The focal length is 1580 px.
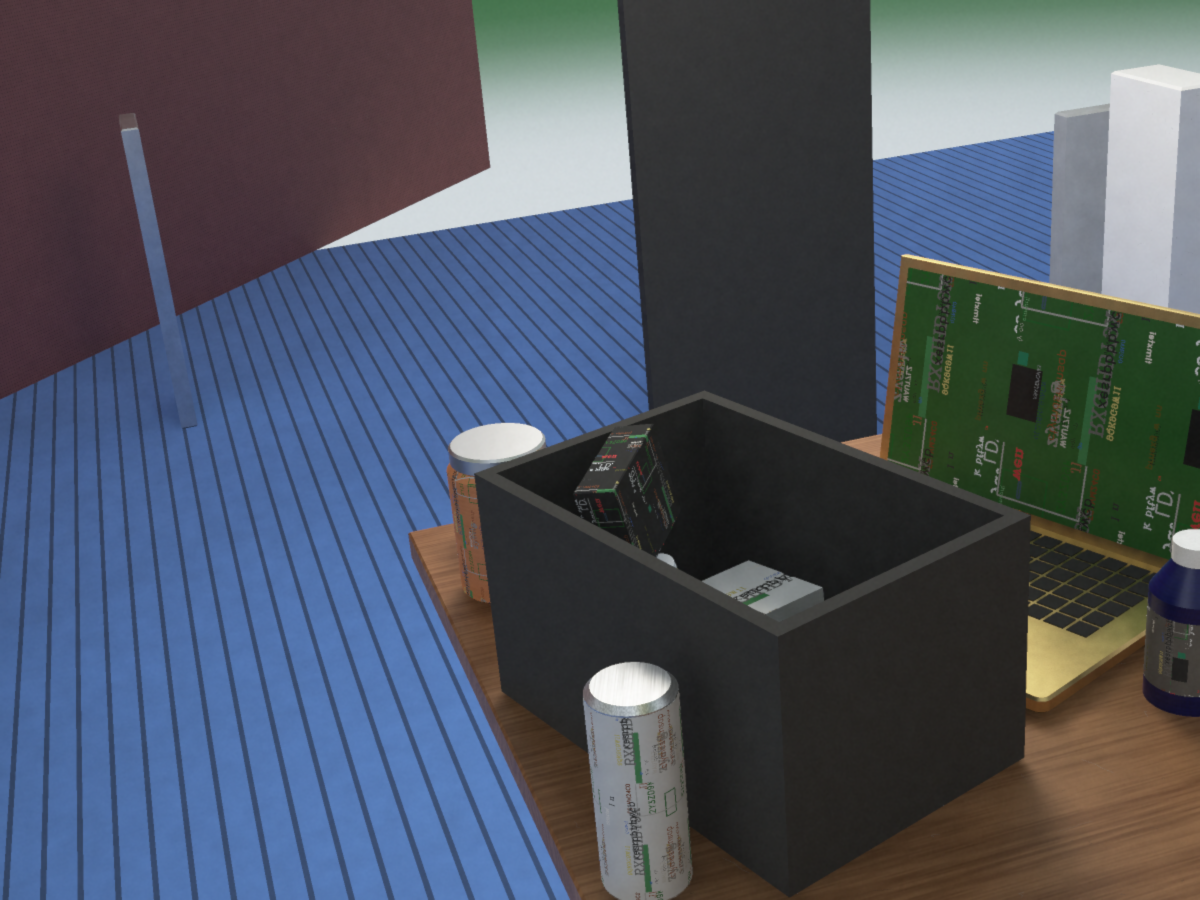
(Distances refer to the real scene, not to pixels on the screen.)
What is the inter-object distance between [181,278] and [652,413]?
13.563 feet

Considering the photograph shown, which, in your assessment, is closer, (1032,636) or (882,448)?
(1032,636)

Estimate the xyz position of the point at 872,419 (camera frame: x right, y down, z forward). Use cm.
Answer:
(61.4, -6.9, 356.3)

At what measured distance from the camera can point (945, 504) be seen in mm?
971

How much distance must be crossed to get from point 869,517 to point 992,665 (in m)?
0.134

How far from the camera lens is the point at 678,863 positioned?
89.4cm

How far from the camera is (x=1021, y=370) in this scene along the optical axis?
4.093 feet

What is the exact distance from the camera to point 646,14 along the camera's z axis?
307.6 centimetres

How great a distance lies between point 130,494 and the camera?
12.208 ft

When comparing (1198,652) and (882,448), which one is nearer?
(1198,652)

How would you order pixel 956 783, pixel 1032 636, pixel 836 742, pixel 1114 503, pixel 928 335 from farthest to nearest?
1. pixel 928 335
2. pixel 1114 503
3. pixel 1032 636
4. pixel 956 783
5. pixel 836 742

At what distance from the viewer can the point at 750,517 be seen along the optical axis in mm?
1141

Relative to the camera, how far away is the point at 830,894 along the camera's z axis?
89.7cm

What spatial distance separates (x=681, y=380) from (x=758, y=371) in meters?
0.178

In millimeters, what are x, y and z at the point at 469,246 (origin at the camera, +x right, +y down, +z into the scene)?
(-451, -703, 5457)

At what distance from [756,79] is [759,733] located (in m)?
2.503

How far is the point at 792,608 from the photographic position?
41.39 inches
